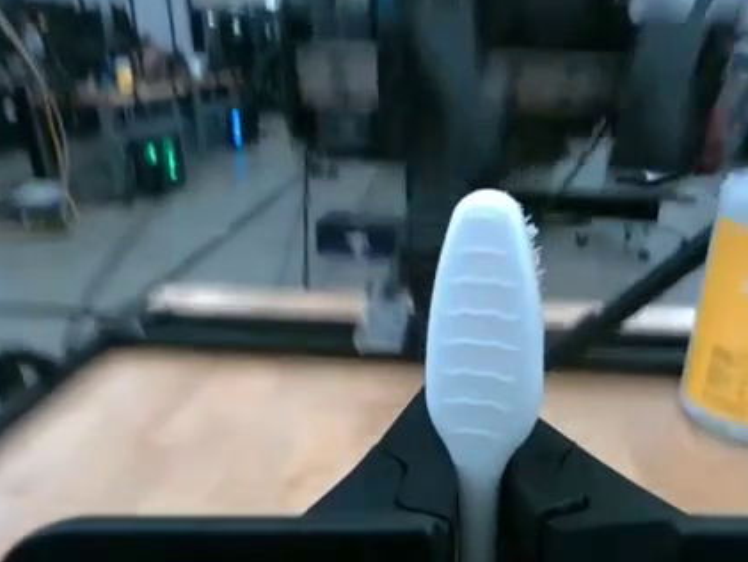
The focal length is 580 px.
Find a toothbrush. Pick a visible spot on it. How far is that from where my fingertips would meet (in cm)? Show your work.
Where the fingertips would meet: pixel (450, 392), depth ≈ 11.0 cm
Toothbrush: pixel (485, 321), depth ≈ 7.7 cm
Ahead = object depth - fingertip depth = 7.7 - 11.0 = -3.3 cm
Right of the fingertips ≈ 0.2 cm
Down from the fingertips ≈ -1.5 cm
Distance = sqrt(ahead^2 + right^2 + down^2) = sqrt((-3.3)^2 + 0.2^2 + (-1.5)^2) = 3.6 cm
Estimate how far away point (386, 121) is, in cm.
19.9
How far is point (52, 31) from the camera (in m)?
4.232
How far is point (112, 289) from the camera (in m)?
2.988
